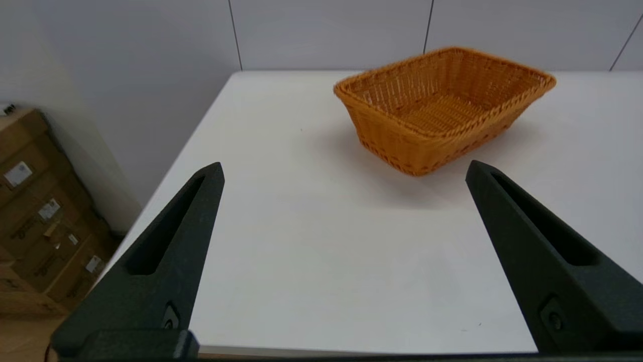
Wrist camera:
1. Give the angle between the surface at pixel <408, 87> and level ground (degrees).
Roughly 79°.
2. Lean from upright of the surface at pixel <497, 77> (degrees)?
Roughly 8°.
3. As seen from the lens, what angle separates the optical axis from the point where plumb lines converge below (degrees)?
Roughly 49°.
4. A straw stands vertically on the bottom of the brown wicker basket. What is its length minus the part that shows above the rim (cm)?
Roughly 8.6cm.
